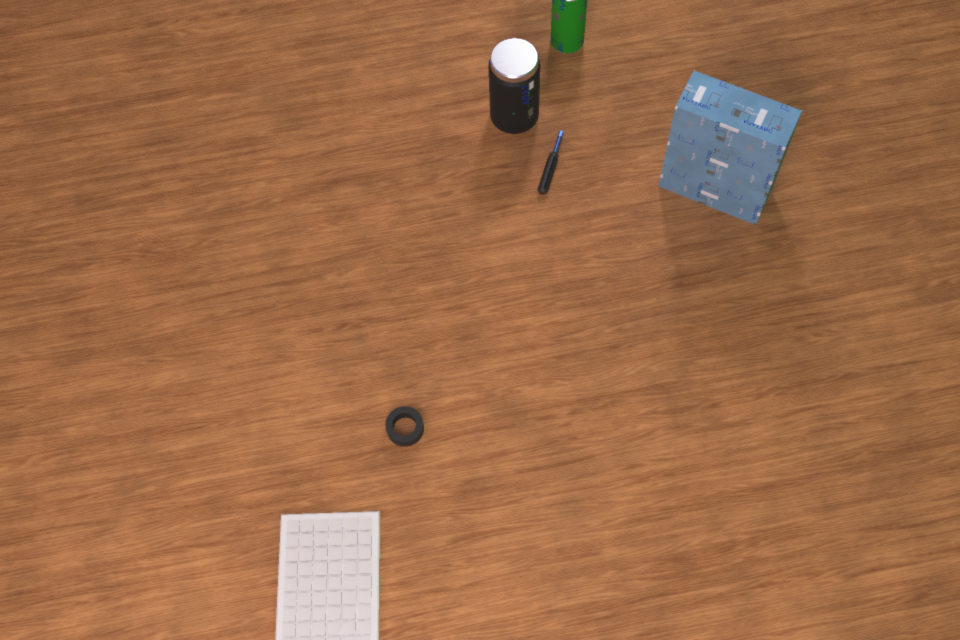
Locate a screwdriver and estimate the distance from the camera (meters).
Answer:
[550, 167], 1.738 meters

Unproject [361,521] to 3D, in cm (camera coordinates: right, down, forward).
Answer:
(-15.5, 26.3, 152.1)

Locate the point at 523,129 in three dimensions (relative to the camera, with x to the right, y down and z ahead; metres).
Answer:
(0.066, -0.289, 1.769)

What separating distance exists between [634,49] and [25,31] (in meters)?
0.983

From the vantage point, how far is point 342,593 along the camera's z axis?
1.485m

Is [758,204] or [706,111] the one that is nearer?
[706,111]

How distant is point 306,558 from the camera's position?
150.2cm

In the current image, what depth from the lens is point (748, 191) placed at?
5.380ft

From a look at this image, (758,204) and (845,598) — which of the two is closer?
(845,598)

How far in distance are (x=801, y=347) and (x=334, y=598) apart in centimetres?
72.1

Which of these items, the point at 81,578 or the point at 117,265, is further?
the point at 117,265

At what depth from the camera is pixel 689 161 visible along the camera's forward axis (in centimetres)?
164.4

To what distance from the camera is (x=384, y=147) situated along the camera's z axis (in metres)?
1.779

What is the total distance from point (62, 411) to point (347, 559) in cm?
46.1

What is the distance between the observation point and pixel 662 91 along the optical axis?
1.807 m

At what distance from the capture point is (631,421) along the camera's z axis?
5.200 feet

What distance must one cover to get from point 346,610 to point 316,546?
93 millimetres

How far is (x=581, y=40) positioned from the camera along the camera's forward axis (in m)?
1.823
